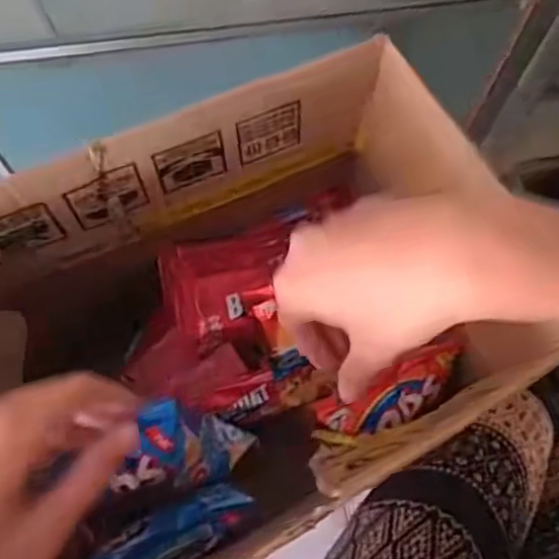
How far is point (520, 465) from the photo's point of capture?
1.679 ft

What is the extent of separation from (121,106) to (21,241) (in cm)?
44.7

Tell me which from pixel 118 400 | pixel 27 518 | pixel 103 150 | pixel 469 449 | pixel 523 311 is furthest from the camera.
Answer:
pixel 469 449

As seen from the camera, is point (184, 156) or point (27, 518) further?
point (184, 156)

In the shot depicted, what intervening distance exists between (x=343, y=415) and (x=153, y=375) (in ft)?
0.570

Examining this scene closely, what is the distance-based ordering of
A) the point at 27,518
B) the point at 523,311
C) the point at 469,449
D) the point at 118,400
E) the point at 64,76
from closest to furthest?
1. the point at 523,311
2. the point at 27,518
3. the point at 118,400
4. the point at 469,449
5. the point at 64,76

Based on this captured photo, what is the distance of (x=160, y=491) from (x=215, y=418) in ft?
0.245

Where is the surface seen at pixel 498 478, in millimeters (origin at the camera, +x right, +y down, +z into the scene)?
(183, 163, 502)

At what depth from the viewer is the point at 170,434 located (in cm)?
39.5

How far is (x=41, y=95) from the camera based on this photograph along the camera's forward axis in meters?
0.712

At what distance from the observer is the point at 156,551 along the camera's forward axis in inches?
16.97

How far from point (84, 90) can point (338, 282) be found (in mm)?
602

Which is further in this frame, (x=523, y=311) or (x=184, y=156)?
(x=184, y=156)

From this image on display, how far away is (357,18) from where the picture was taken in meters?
0.769

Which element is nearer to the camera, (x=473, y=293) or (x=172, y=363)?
(x=473, y=293)

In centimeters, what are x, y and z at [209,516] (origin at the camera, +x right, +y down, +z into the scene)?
(-5.0, 17.1, 45.1)

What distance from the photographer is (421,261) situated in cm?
24.1

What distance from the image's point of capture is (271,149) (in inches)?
16.39

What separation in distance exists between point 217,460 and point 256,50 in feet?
1.849

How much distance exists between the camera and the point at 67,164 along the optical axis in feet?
1.120

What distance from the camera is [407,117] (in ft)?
1.229

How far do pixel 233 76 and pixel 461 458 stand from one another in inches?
22.46

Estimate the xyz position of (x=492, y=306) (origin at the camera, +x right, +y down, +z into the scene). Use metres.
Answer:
(0.080, 0.010, 0.221)
